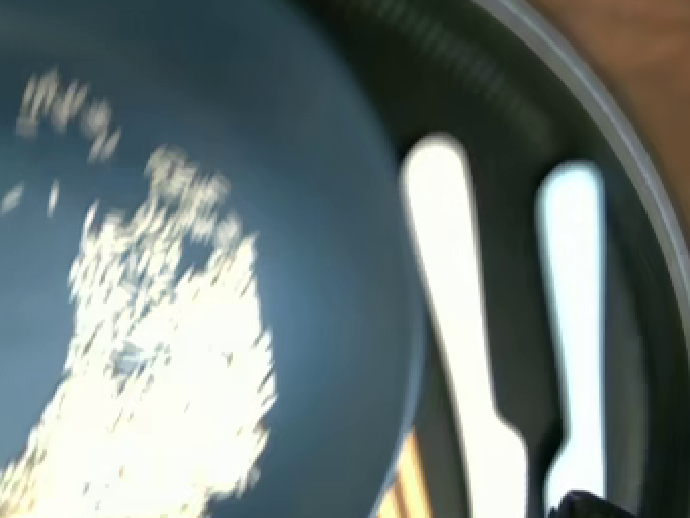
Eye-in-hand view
For the spot at (332,446) versus the spot at (567,336), closer to the camera is the spot at (332,446).
For the spot at (450,429) versus the spot at (136,308), closer to the camera is the spot at (136,308).
For the spot at (533,142) versus the spot at (300,312), closer to the camera is the spot at (300,312).
The camera is separated from the spot at (322,217) by 17.9cm.
